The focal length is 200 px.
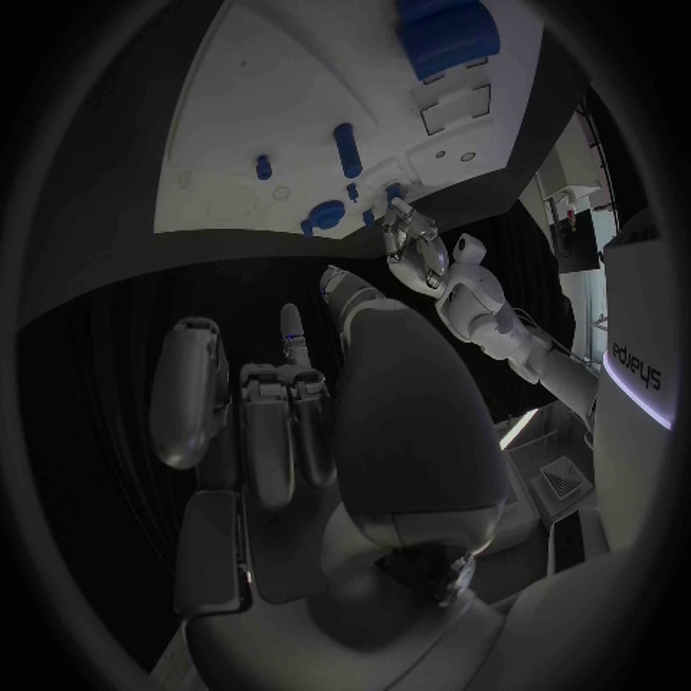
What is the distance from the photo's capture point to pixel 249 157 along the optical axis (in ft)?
0.400

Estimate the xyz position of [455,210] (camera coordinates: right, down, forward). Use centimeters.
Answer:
(32.9, -30.3, 44.3)

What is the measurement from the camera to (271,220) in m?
0.262

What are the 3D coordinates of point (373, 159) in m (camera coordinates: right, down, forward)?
(0.042, -0.182, 0.195)

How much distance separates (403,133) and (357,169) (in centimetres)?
9.2

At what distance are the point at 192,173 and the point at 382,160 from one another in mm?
214

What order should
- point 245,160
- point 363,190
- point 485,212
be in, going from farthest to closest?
1. point 485,212
2. point 363,190
3. point 245,160

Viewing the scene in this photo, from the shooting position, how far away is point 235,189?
0.542ft

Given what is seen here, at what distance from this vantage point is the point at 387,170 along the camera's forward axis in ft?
0.709

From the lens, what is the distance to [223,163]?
11.3 centimetres

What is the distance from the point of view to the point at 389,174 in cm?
22.5

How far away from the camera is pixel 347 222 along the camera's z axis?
375mm

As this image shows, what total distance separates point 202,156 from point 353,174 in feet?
0.395

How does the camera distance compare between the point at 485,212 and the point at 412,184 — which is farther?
the point at 485,212

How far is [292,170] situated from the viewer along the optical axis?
0.534 ft

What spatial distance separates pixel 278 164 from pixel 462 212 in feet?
1.828

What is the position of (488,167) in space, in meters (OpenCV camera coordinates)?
(0.258, -0.245, 0.222)

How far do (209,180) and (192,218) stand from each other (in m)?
0.058

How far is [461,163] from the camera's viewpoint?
209mm

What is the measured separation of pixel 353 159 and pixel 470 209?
20.80 inches

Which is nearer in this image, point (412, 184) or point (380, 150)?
point (380, 150)

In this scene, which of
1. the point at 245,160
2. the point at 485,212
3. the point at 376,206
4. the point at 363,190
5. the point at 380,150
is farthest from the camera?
the point at 485,212
